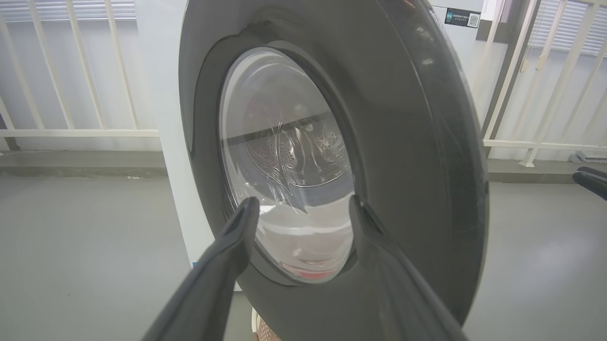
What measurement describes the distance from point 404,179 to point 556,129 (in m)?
2.09

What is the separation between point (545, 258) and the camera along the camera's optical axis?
0.80 metres

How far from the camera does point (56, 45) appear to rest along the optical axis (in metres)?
1.00

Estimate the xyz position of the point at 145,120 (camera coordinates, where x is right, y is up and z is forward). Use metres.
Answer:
(-0.810, 0.233, 1.179)

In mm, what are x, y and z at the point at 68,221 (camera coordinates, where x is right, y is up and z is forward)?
(-918, -217, 865)

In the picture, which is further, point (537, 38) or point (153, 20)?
point (537, 38)

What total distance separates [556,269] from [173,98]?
1243 mm

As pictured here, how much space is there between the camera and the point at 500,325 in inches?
22.47

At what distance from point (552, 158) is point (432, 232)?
222.4cm

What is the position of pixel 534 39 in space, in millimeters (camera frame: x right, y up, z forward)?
(1254, 690, 1183)

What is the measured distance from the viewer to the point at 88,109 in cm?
114.8

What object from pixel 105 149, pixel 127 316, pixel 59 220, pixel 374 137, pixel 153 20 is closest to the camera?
pixel 374 137

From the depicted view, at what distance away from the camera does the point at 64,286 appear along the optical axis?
616 mm

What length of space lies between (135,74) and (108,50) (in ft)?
0.51

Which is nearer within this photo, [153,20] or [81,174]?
[153,20]

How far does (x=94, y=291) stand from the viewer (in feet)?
2.00

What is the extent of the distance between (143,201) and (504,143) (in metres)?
2.10

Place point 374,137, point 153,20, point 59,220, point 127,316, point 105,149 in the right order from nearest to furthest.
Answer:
point 374,137 < point 153,20 < point 127,316 < point 59,220 < point 105,149

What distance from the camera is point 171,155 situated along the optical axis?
0.46 metres

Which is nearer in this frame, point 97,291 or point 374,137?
point 374,137

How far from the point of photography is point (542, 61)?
1.24 metres

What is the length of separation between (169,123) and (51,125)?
1340 mm

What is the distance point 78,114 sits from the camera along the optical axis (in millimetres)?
1161
